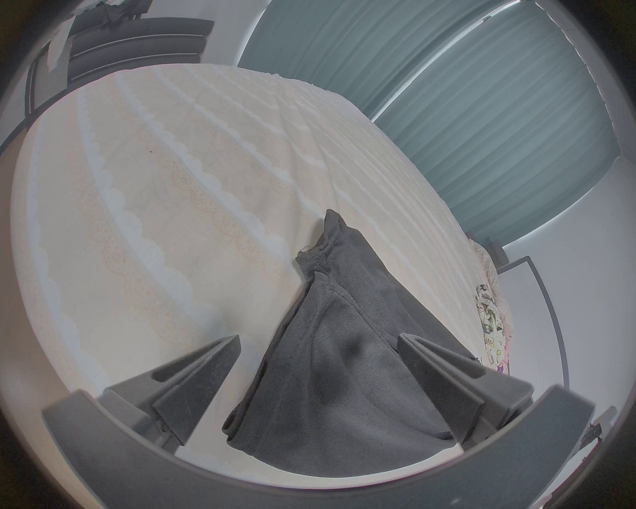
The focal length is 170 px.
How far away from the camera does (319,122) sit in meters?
0.354

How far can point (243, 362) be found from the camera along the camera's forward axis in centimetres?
9.3

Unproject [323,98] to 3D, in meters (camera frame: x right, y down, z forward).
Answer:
(0.023, -0.638, 0.553)

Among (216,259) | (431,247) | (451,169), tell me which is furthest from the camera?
(451,169)

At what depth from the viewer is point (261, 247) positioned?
0.137 meters

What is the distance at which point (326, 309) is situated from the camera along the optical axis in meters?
0.124

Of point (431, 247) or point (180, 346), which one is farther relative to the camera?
point (431, 247)

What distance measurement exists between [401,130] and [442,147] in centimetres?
36.9

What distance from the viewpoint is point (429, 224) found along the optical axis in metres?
0.467

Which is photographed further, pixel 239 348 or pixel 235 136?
pixel 235 136

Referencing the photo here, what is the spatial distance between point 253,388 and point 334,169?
296 mm

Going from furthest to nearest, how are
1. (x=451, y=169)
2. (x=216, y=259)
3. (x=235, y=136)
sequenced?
1. (x=451, y=169)
2. (x=235, y=136)
3. (x=216, y=259)

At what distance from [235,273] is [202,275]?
0.075 feet

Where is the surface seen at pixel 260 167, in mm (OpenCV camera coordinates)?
(-66, -99, 177)

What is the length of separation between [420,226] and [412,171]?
1.885ft

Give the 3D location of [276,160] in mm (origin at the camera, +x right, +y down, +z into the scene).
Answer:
(-53, -118, 196)

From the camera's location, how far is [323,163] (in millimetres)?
248

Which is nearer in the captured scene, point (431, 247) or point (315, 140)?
point (315, 140)

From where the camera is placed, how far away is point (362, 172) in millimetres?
329

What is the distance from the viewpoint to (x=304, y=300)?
0.421ft

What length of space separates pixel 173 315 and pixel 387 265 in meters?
0.235

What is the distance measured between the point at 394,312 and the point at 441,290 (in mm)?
237

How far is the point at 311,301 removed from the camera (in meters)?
0.122
